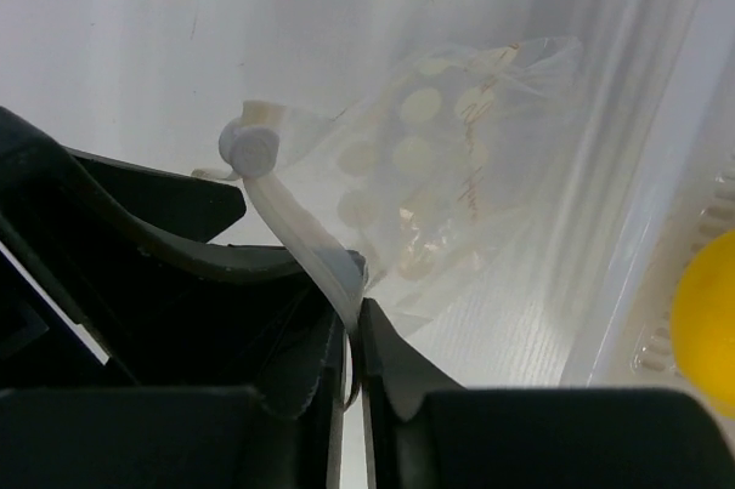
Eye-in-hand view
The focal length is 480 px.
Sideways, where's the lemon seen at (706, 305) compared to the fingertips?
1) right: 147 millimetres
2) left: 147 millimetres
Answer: 1
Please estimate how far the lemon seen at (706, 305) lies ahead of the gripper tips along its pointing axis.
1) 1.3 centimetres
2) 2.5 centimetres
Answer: 2
